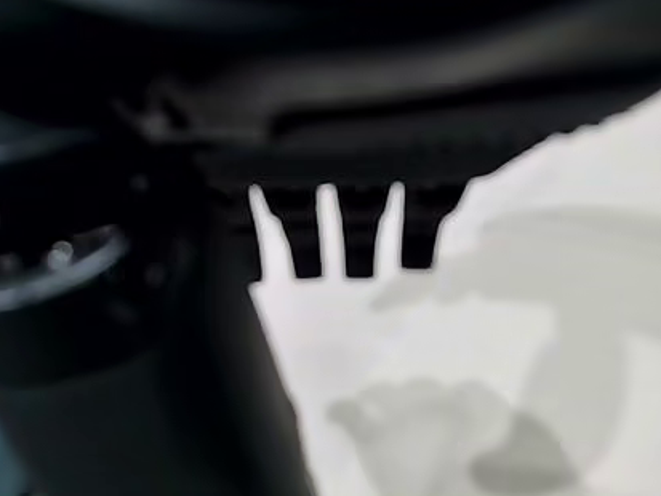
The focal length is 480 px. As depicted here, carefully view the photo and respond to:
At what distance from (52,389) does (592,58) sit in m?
0.068

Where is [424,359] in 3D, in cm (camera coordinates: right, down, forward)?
(5.0, 5.8, 24.7)

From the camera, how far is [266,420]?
0.071m

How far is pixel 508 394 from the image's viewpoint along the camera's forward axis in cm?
21.6

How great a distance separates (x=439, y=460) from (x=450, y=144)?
198 millimetres

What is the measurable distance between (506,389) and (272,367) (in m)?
0.175

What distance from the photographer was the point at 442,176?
0.229 feet

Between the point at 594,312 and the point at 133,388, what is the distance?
0.705 ft

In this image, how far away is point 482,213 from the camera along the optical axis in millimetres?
268

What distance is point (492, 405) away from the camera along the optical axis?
0.714 feet

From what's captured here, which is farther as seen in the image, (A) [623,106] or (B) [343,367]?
(B) [343,367]

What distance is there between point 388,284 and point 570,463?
0.131 meters

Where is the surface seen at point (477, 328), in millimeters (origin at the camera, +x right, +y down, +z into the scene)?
(75, 41, 239)

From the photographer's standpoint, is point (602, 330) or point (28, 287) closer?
point (28, 287)

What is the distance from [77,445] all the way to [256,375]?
0.076 feet

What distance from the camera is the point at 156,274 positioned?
0.057m

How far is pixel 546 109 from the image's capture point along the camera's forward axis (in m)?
0.055

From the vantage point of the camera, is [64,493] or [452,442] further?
[452,442]

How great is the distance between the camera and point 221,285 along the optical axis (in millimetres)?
63

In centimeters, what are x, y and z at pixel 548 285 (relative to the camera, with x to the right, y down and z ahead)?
(10.7, 1.9, 23.1)

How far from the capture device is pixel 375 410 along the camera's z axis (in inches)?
9.80
